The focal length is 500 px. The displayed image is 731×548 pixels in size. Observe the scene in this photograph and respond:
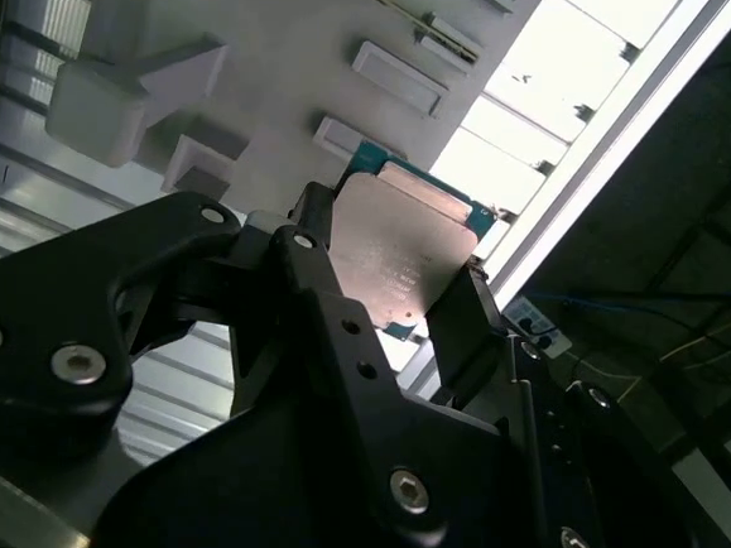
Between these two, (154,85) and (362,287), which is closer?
(362,287)

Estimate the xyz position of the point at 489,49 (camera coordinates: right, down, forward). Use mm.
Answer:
(71, -128, 285)

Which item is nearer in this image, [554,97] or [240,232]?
[240,232]

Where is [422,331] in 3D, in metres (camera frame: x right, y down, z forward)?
(0.044, 0.045, 0.391)

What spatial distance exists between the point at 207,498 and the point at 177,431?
1.436 feet

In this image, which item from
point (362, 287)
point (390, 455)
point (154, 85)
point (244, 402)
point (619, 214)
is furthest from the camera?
point (619, 214)

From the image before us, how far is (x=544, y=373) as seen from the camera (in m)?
0.11

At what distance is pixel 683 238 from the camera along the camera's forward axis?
122.7 cm

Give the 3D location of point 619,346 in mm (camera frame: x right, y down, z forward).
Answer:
(707, 203, 1395)

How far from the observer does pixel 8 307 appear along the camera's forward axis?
0.202 ft

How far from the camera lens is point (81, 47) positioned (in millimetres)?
287

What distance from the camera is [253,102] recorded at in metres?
0.30

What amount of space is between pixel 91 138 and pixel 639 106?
0.991ft

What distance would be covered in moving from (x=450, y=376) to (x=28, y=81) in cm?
32.0

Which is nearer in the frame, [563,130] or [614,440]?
[614,440]

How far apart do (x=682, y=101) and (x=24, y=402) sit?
131.4 cm

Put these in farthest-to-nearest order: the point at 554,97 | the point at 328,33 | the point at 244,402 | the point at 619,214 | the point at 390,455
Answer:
the point at 619,214 → the point at 554,97 → the point at 328,33 → the point at 244,402 → the point at 390,455

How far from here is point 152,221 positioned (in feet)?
0.30

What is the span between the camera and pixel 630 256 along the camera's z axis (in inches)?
49.44

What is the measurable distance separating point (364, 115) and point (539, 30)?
11.2 centimetres

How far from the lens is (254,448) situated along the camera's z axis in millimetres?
67

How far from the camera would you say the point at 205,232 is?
0.10 m

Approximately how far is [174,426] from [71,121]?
34.4cm
